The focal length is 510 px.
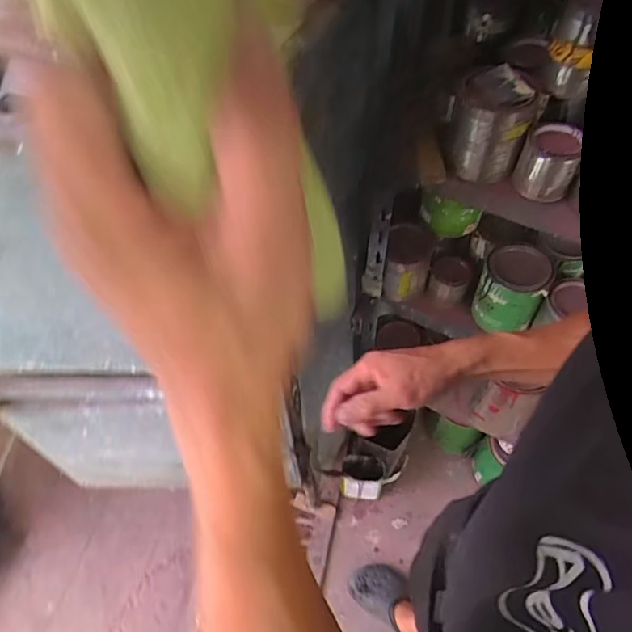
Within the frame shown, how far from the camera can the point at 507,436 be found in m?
1.16

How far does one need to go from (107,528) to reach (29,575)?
23.5 centimetres

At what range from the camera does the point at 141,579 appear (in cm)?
140.0

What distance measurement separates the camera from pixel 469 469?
158.2 centimetres

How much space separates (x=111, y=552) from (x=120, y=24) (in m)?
1.60

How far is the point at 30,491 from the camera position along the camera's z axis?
1.51 metres

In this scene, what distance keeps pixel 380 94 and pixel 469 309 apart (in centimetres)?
44.9

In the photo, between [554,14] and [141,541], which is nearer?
[554,14]

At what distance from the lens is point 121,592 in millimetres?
1382

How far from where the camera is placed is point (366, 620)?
4.243ft

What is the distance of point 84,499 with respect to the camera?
149.0 cm

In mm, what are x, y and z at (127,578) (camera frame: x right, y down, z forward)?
(-516, 716, 1401)

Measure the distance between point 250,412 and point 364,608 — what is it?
134.3cm

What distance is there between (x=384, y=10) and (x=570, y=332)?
432 mm

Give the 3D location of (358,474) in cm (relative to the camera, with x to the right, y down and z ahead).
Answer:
(11.0, 41.2, 133.2)

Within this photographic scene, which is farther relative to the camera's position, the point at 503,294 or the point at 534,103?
the point at 503,294

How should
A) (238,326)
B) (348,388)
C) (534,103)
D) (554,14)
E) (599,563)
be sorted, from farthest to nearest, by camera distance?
(554,14), (534,103), (348,388), (599,563), (238,326)

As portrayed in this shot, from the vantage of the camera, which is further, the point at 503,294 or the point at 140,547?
the point at 140,547

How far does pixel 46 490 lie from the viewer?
4.932 feet

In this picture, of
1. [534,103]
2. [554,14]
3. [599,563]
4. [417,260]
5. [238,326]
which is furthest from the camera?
[417,260]

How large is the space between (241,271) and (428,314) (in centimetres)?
86.6

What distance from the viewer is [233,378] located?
0.17 meters

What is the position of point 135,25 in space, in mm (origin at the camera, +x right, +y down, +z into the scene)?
(-42, -67, 118)
